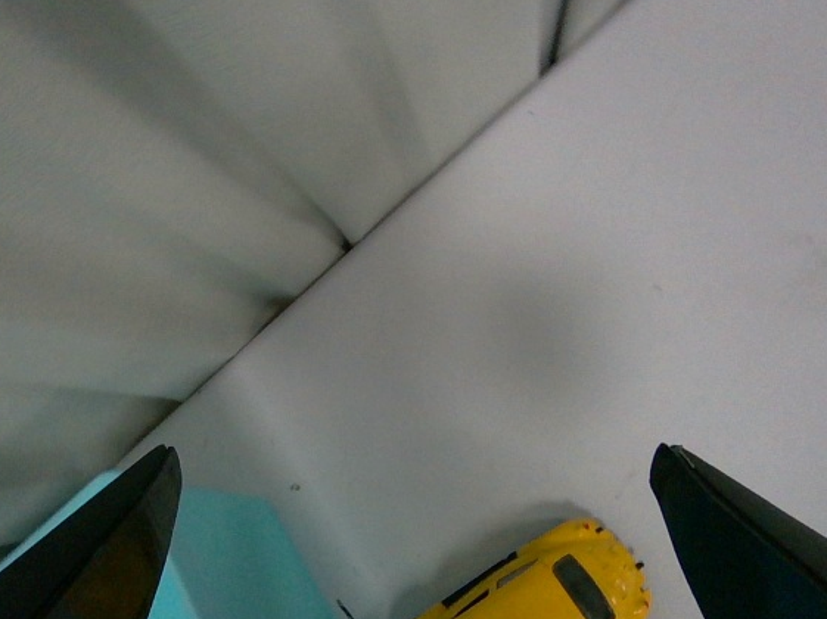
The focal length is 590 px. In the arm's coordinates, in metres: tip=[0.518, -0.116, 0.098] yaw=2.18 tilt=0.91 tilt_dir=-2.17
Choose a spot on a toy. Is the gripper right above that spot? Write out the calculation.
Toy: pixel (532, 612)
Going straight down, the gripper lands at: (531, 488)
Gap right in the picture ≈ 0.003 m
Gap up in the picture ≈ -0.043 m
Picture right, in the arm's axes = (cos(yaw), sin(yaw)) = (cos(2.18), sin(2.18)) = (-0.572, 0.820)
Picture up, in the arm's axes = (-sin(yaw), cos(yaw)) = (-0.820, -0.572)
Move = gap right × picture right + gap up × picture up = 0.003 × (-0.572, 0.820) + (-0.043) × (-0.820, -0.572) = (0.034, 0.027) m
Target = tip + move = (0.518, -0.116) + (0.034, 0.027) = (0.552, -0.089) m
Length of the move = √(0.034² + 0.027²) = 0.043 m
Lined up (within 0.02 m)? 0.043 ≥ 0.02, so no
